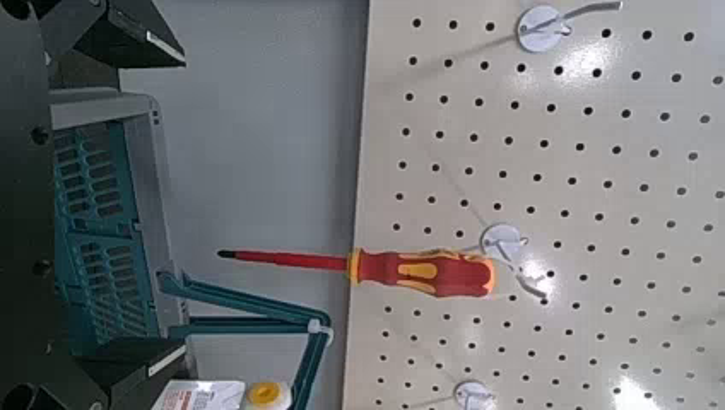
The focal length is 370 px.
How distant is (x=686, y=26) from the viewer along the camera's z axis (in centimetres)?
27.3

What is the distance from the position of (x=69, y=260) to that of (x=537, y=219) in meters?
0.370

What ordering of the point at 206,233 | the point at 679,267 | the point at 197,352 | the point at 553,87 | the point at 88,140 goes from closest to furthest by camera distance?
the point at 88,140
the point at 553,87
the point at 679,267
the point at 206,233
the point at 197,352

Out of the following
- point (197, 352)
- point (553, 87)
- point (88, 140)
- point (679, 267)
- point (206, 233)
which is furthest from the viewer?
point (197, 352)

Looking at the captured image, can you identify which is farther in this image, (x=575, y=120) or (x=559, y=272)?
(x=559, y=272)

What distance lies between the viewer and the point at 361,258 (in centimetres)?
25.9

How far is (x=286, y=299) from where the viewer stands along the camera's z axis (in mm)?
418

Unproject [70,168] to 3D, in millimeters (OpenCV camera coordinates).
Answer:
(-186, -26, 233)

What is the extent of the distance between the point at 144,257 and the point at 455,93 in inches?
10.45

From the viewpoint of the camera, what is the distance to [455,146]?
0.319m

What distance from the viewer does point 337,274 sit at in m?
0.400

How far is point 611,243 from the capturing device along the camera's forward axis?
32.3 centimetres

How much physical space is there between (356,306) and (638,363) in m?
0.275

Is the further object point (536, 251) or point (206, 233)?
point (206, 233)

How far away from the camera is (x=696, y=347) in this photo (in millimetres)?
340

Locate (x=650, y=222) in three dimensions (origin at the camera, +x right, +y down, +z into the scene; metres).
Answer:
(0.244, 0.012, 0.315)

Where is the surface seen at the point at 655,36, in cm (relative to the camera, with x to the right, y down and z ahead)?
(21.9, -13.1, 27.8)

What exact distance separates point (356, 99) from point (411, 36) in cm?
7.6

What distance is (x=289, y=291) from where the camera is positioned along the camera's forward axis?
16.31 inches

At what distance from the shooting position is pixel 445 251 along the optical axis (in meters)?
0.255

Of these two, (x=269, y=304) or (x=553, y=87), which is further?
(x=553, y=87)

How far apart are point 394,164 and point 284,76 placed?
135mm

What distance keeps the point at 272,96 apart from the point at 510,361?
35.1cm
